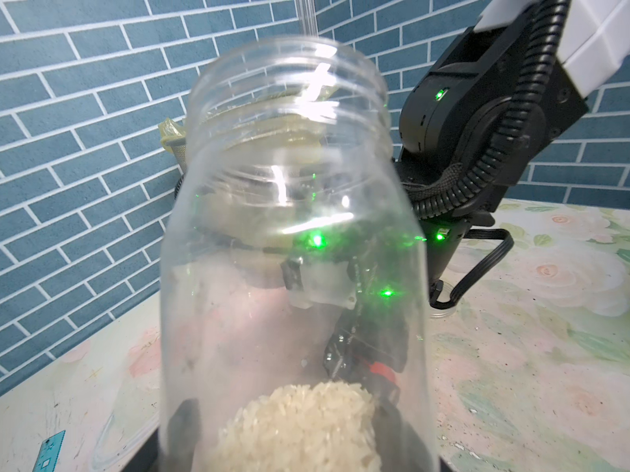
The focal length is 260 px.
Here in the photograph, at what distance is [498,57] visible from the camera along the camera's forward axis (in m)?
0.15

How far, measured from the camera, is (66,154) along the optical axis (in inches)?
16.88

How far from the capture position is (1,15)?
1.150 ft

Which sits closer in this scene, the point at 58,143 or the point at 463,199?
the point at 463,199

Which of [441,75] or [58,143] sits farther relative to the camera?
[58,143]

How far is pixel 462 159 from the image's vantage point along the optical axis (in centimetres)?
16.0

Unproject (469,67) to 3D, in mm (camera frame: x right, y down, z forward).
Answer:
(83, -86, 164)

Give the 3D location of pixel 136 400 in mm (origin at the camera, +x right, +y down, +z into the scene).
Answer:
(-262, 225, 344)

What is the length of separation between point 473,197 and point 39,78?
24.28 inches

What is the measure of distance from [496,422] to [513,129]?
0.28m

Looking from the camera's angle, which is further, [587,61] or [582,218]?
[582,218]

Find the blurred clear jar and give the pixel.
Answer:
(293, 245)

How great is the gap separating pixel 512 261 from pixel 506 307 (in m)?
0.10

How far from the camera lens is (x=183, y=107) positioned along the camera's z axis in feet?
1.90

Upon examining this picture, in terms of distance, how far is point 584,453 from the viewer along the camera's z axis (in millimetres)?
254

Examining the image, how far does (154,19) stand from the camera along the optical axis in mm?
513

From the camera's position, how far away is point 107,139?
0.48 m

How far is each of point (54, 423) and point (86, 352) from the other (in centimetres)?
12.7
